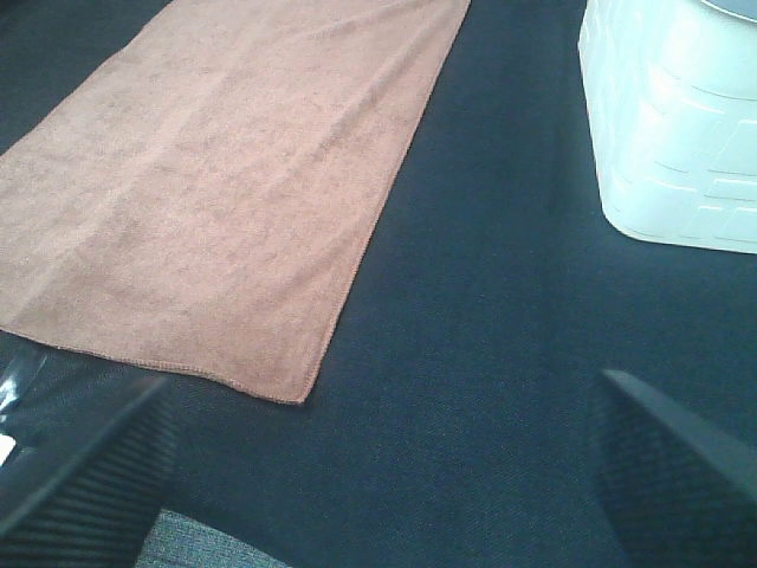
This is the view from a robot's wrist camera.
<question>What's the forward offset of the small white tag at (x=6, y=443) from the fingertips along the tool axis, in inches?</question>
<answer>7.1 inches</answer>
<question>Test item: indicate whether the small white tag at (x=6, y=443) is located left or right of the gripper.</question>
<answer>Left</answer>
